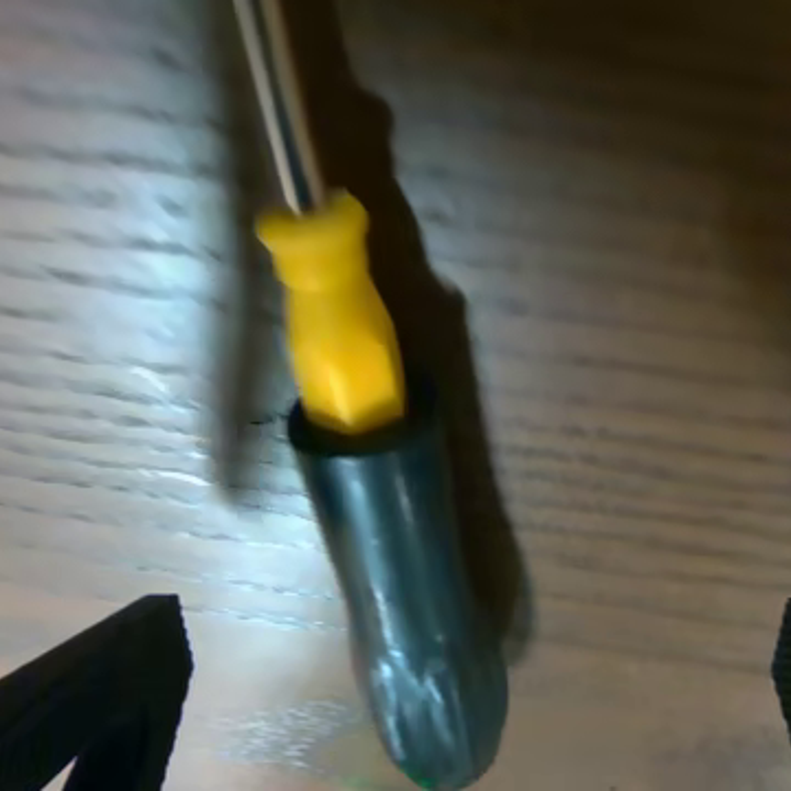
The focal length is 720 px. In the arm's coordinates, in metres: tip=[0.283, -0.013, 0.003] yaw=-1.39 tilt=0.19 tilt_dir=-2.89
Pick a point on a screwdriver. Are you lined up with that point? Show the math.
Screwdriver: pixel (407, 594)
Going straight down, the gripper lands at: (475, 632)
Offset right in the image: about -0.009 m
Offset up in the image: about 0.011 m
Image right, in the arm's axes = (cos(yaw), sin(yaw)) = (cos(-1.39), sin(-1.39)) = (0.180, -0.984)
Image up, in the arm's axes = (-sin(yaw), cos(yaw)) = (0.984, 0.180)
Move = offset right * image right + offset up * image up = -0.009 * (0.180, -0.984) + 0.011 * (0.984, 0.180) = (0.009, 0.011) m
Goal = tip + move = (0.283, -0.013) + (0.009, 0.011) = (0.292, -0.002) m
Length of the move = sqrt(0.009^2 + 0.011^2) = 0.014 m
Lined up (within 0.02 m)? 0.014 < 0.02, so yes
